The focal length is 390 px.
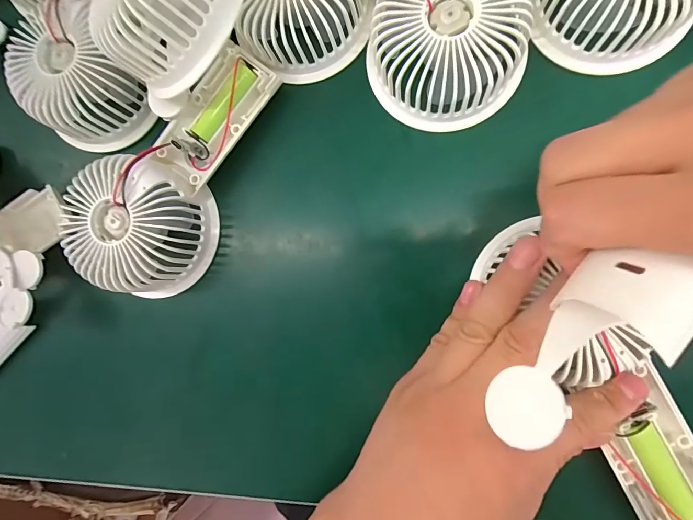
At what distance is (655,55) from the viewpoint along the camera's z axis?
0.202 metres

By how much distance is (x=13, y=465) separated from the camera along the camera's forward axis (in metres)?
0.242

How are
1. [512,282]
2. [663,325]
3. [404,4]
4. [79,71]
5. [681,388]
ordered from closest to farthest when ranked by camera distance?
[663,325] → [512,282] → [404,4] → [79,71] → [681,388]

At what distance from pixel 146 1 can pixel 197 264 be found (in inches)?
5.61

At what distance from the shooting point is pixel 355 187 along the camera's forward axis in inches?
11.28

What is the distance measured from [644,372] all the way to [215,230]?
24.9cm

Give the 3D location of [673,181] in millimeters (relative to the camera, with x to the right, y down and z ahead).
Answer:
(89, -21, 105)

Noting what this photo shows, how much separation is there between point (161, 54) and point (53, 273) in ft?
0.509

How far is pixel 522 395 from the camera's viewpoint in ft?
0.400

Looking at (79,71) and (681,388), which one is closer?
(79,71)

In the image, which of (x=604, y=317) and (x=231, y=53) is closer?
(x=604, y=317)

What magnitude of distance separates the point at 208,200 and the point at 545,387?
0.694 feet

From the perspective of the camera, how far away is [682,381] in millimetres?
430

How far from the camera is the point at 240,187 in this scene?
253 mm

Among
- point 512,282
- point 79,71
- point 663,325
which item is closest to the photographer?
point 663,325

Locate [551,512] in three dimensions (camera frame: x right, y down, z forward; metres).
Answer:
(0.128, 0.158, 0.243)

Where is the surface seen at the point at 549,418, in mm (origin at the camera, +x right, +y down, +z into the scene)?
(60, 47, 115)

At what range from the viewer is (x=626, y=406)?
0.581 ft

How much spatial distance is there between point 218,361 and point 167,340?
0.037 meters

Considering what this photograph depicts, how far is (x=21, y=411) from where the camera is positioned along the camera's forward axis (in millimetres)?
259

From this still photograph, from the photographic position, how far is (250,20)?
20.9 cm

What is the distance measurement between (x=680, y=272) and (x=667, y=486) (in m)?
0.137

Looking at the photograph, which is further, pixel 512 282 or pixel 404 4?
pixel 404 4
